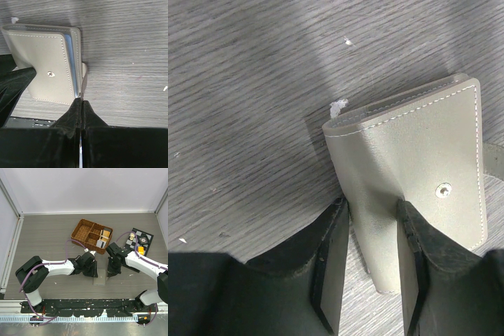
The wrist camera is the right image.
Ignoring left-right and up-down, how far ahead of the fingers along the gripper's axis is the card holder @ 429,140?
16 mm
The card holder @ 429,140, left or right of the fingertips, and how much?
right 28 mm
